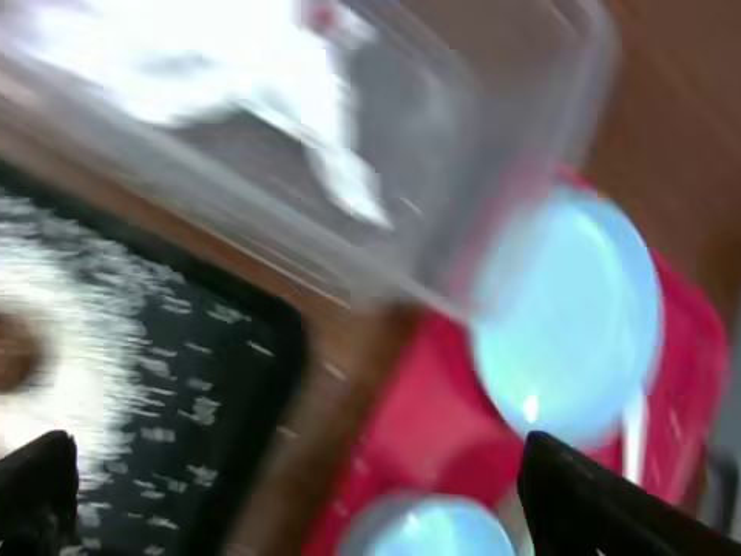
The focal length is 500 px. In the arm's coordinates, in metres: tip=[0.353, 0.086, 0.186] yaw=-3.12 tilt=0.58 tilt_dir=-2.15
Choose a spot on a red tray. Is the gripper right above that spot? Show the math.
Red tray: pixel (436, 447)
Going straight down, the gripper lands at: (177, 343)
Gap right in the image ≈ 0.175 m
Gap up in the image ≈ -0.077 m
Image right, in the arm's axes = (cos(yaw), sin(yaw)) = (cos(-3.12), sin(-3.12)) = (-1.000, -0.022)
Image up, in the arm's axes = (-sin(yaw), cos(yaw)) = (0.022, -1.000)
Move = gap right × image right + gap up × image up = 0.175 × (-1.000, -0.022) + (-0.077) × (0.022, -1.000) = (-0.177, 0.073) m
New position = tip + move = (0.353, 0.086) + (-0.177, 0.073) = (0.176, 0.159) m
Length of the move = √((-0.177)² + 0.073²) = 0.191 m
Lined up (within 0.02 m)? 0.191 ≥ 0.02, so no
